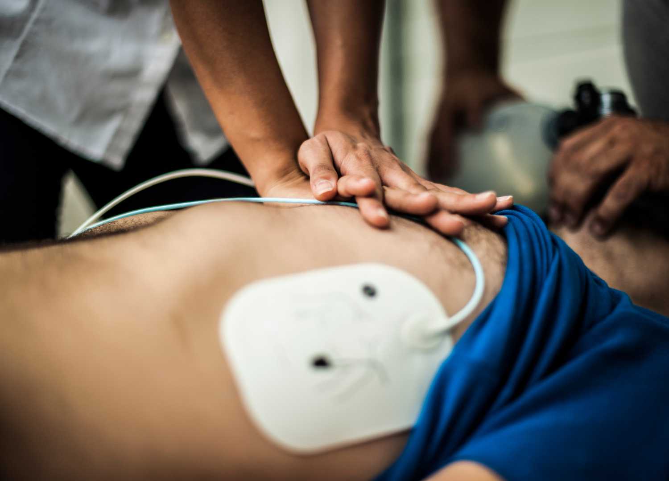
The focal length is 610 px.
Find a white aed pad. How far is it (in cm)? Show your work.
Position in the image: (333, 354)
Edge pixels: (231, 368), (449, 336)
Apparent span = sqrt((449 - 231)^2 + (368 - 336)^2) = 220 px
Physical span: about 12.0 cm
Depth = focal length * physical span / apparent span = 610 * 12.0 / 220 = 33.3 cm
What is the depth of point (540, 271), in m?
0.387
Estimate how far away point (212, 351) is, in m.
0.320
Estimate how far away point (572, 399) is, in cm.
34.5
